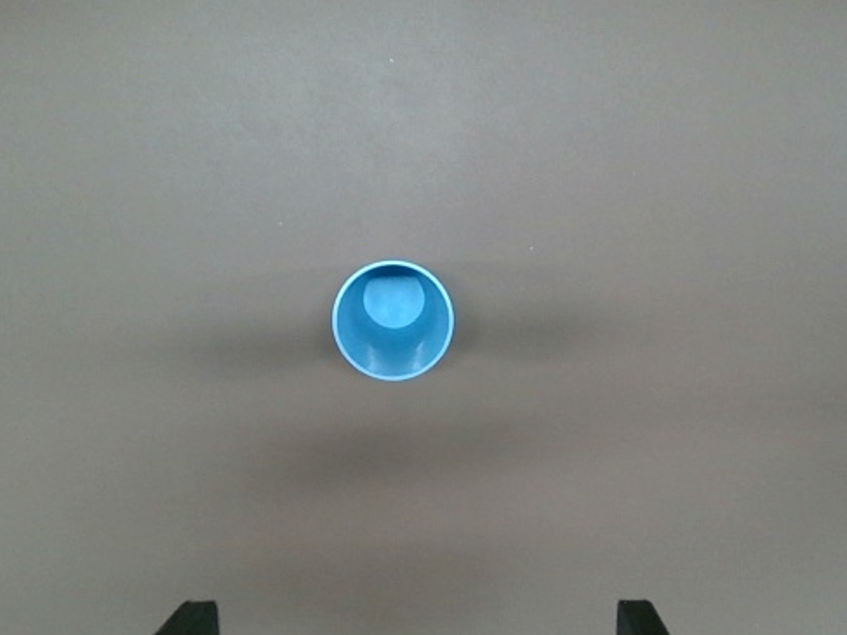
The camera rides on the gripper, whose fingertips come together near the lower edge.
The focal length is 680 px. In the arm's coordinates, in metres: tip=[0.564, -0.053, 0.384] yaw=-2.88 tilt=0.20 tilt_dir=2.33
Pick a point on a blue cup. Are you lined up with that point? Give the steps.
Blue cup: pixel (393, 310)
Where the gripper would land: (401, 314)
Offset right in the image: about -0.006 m
Offset up in the image: about 0.004 m
Image right, in the arm's axes = (cos(yaw), sin(yaw)) = (cos(-2.88), sin(-2.88)) = (-0.966, -0.259)
Image up, in the arm's axes = (-sin(yaw), cos(yaw)) = (0.259, -0.966)
Move = offset right * image right + offset up * image up = -0.006 * (-0.966, -0.259) + 0.004 * (0.259, -0.966) = (0.007, -0.002) m
Goal = tip + move = (0.564, -0.053) + (0.007, -0.002) = (0.571, -0.055) m
Distance to move = sqrt(0.007^2 + (-0.002)^2) = 0.007 m
Lined up (within 0.02 m)? 0.007 < 0.02, so yes
